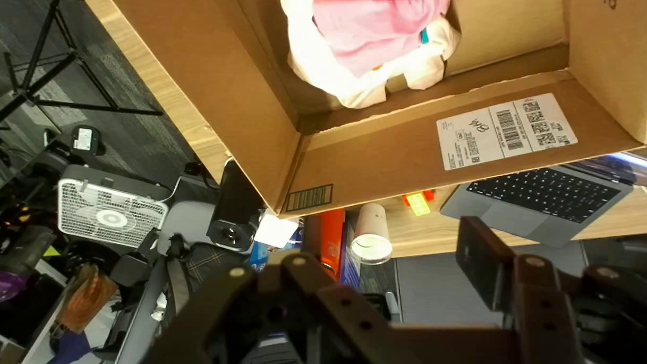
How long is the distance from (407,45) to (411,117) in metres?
0.106

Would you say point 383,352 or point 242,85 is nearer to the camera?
point 383,352

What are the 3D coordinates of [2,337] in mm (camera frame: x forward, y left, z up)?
(2384, 1981, -958)

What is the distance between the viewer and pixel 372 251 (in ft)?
2.932

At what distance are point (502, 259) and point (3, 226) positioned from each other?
2801mm

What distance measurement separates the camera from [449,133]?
0.551 m

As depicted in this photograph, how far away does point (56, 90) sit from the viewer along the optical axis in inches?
66.57

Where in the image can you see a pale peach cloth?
[324,65]

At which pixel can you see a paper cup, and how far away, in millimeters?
(371, 235), 851 millimeters

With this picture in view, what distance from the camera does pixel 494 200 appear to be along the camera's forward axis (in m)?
0.877

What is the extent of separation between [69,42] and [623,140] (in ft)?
5.717

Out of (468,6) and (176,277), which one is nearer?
(468,6)

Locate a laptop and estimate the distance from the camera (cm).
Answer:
(541, 197), 84.4 cm

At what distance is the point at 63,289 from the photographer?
2.725 metres

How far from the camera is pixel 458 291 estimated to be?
110.8cm

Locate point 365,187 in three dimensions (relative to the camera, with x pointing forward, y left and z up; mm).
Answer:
(552, -60, -8)

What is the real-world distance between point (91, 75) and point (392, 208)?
4.452ft

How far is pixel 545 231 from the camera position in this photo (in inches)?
36.32

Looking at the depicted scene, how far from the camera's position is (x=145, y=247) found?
1515 mm

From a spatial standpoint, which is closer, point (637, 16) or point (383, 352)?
point (383, 352)
